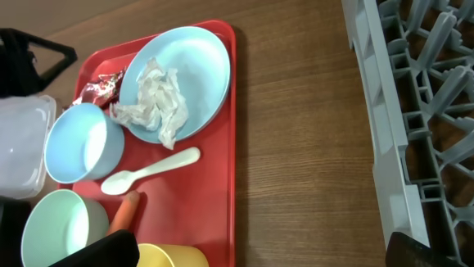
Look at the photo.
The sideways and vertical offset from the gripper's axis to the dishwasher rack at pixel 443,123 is 19.1 cm to the right and 2.1 cm down.
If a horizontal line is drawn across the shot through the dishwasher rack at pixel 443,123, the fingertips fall below it.
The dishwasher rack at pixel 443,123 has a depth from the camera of 27.6 cm.
